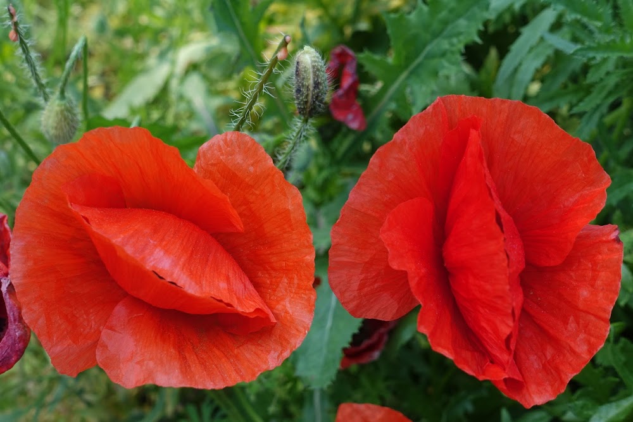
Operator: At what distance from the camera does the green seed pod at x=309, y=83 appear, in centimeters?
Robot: It's roughly 24.9 cm from the lens.
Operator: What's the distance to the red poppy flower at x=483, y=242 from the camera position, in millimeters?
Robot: Roughly 207 mm.
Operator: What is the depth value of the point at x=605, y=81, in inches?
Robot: Looks like 11.1 in.
